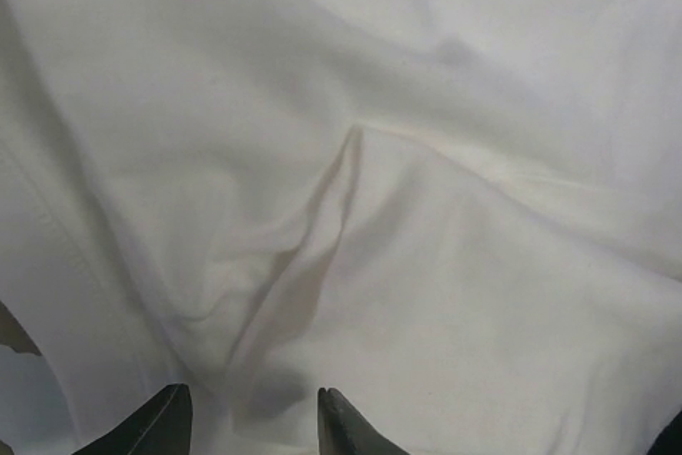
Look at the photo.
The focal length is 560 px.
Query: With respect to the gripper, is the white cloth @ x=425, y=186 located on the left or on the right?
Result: Right
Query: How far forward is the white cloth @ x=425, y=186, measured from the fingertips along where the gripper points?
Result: Approx. 0.053 m
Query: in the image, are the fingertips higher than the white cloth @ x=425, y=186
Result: No
